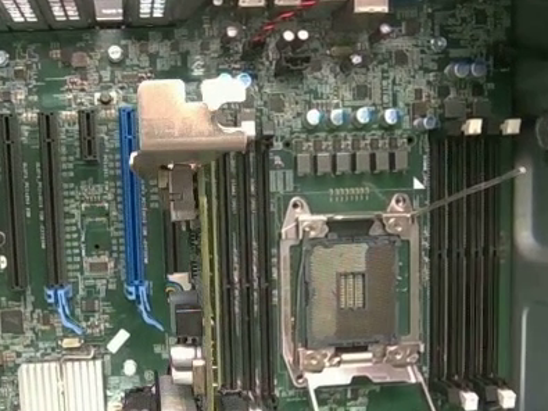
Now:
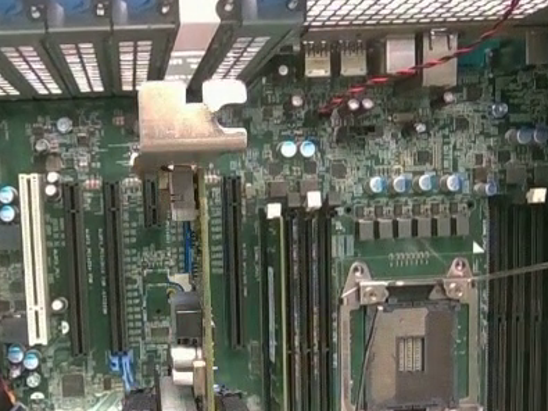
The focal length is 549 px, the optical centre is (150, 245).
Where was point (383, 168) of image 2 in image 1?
[322, 102]
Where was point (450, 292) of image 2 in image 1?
[389, 227]
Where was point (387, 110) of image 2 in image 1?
[326, 44]
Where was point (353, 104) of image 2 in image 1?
[288, 36]
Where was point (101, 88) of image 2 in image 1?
[34, 16]
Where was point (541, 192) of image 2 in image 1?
[477, 123]
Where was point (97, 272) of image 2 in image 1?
[35, 207]
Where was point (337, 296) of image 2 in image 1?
[277, 231]
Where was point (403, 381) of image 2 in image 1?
[343, 317]
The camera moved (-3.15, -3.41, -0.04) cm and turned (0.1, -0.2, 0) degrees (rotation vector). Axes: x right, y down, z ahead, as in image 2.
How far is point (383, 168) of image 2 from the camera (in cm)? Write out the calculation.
Match in image 1: (322, 102)
Lens distortion: small
Corrected for the turn = (322, 102) rotated by (-0.1, 0.2, 0) degrees = (324, 103)
Disparity in y = 103 - 168 = -65 px
Pixels from centre = 103 - 245 = -142 px
Depth = (focal length · move down - pixels from centre · move ahead) / disparity = (549 · (-3.41) - (-142) · (-0.04)) / (-65) = (-1872.09 - 5.68) / (-65) = -1877.77 / (-65) = 28.9 cm
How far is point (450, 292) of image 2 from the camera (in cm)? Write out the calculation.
Match in image 1: (389, 227)
Lens distortion: small
Corrected for the turn = (389, 227) rotated by (-0.1, 0.2, 0) degrees = (391, 228)
Disparity in y = 228 - 292 = -64 px
Pixels from centre = 228 - 245 = -17 px
Depth = (focal length · move down - pixels from centre · move ahead) / disparity = (549 · (-3.41) - (-17) · (-0.04)) / (-64) = (-1872.09 - 0.68) / (-64) = -1872.77 / (-64) = 29.3 cm
